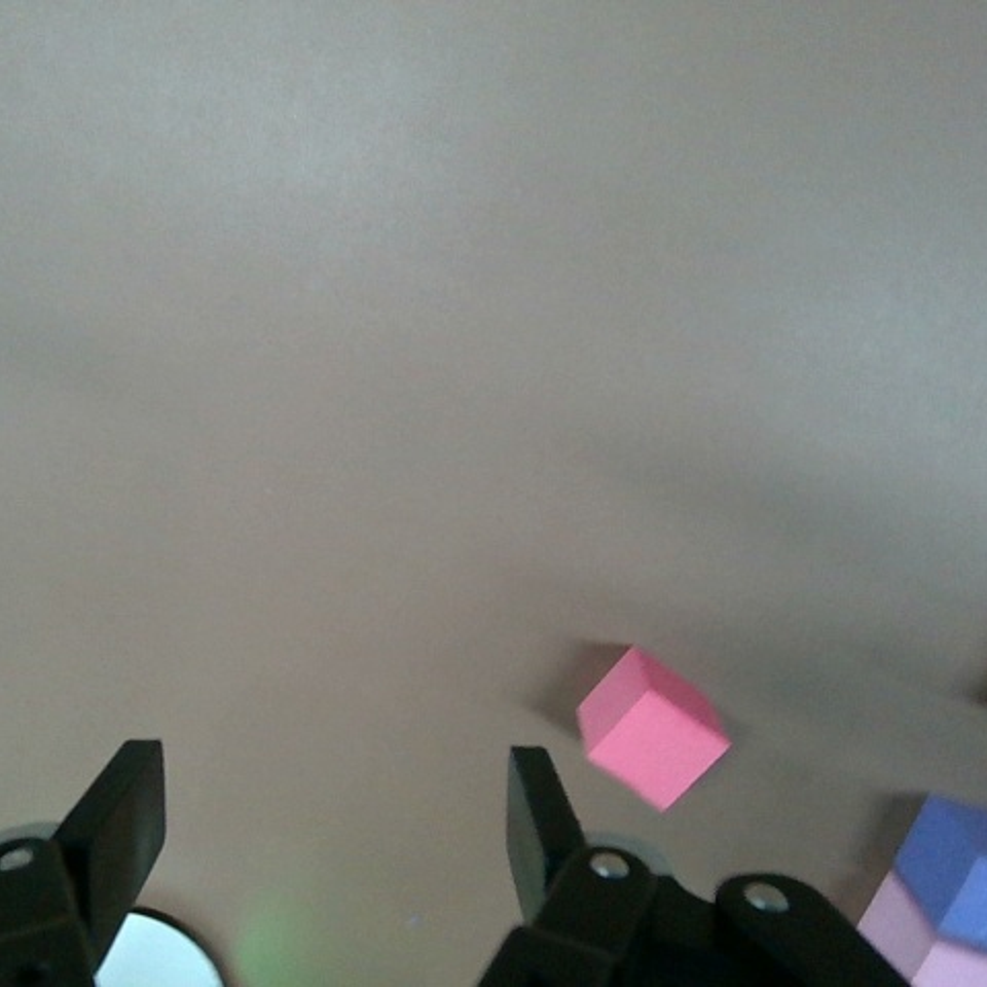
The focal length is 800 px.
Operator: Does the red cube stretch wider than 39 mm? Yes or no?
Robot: yes
